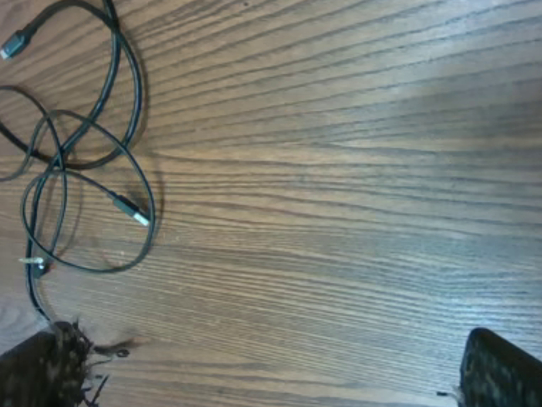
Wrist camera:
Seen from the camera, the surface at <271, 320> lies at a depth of 329mm.
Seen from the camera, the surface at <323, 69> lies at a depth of 251mm.
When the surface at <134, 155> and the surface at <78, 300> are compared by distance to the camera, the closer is the surface at <134, 155>.
